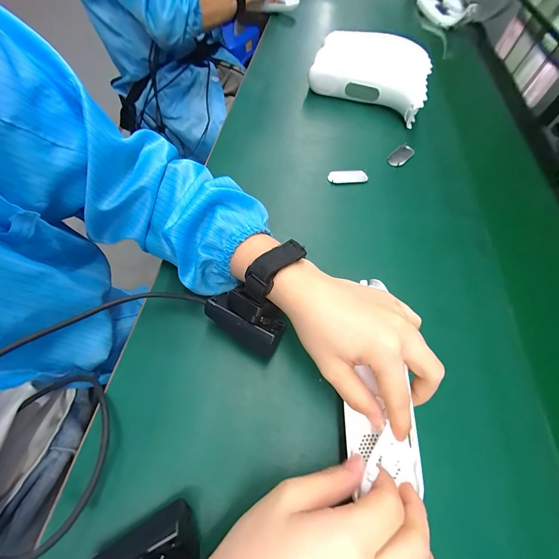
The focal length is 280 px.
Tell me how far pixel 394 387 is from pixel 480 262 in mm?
294

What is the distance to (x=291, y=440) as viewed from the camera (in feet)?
0.749

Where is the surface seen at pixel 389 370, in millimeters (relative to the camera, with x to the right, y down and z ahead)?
(71, 59, 180)

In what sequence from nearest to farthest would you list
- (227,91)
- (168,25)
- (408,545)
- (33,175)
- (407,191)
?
(408,545)
(33,175)
(407,191)
(168,25)
(227,91)

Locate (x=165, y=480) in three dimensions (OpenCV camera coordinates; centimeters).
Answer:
(-8.6, 15.2, 20.9)

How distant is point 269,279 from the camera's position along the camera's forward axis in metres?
0.219

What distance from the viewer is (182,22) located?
0.560 meters

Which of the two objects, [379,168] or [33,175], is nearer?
[33,175]

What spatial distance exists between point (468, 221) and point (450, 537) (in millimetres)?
355

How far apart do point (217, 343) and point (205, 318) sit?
2.7 centimetres

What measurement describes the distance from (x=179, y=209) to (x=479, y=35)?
1070 mm

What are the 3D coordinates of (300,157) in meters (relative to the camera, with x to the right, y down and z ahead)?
(0.031, -0.187, 0.423)

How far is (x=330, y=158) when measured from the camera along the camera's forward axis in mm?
427

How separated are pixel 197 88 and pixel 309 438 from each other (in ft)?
3.005

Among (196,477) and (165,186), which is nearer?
(196,477)

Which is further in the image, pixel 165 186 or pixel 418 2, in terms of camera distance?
pixel 418 2

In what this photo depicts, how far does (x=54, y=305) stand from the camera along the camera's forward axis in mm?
231

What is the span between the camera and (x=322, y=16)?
79.5 centimetres

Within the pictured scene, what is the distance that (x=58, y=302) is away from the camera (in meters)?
0.232

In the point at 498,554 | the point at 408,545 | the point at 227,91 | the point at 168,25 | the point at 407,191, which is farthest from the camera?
the point at 227,91

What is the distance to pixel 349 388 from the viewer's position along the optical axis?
0.199 m

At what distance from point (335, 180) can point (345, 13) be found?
0.663m

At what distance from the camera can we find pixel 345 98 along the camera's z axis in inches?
20.06
